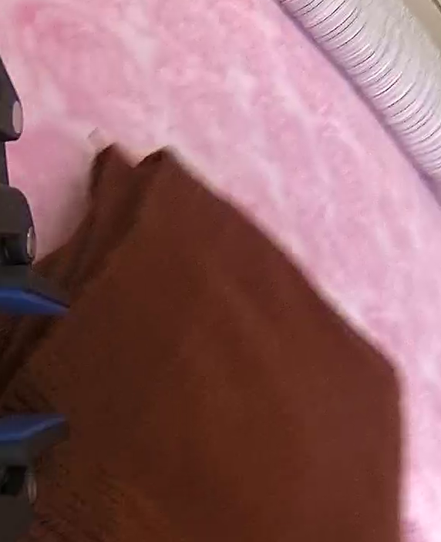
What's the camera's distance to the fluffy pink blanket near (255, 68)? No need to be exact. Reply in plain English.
Close to 24 inches.
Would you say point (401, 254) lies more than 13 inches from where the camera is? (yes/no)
Yes.
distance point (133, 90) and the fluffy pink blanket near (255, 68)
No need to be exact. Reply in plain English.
My estimate is 11 inches.
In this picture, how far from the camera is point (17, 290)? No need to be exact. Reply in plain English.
About 4 inches from the camera.
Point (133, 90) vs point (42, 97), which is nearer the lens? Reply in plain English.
That would be point (42, 97).
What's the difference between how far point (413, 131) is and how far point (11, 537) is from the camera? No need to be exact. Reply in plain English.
That's about 35 inches.
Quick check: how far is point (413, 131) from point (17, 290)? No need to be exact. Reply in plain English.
Around 39 inches, point to point.
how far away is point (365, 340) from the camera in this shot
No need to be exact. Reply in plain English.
Looks like 15 inches.
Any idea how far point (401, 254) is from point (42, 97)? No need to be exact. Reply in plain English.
Around 21 inches.
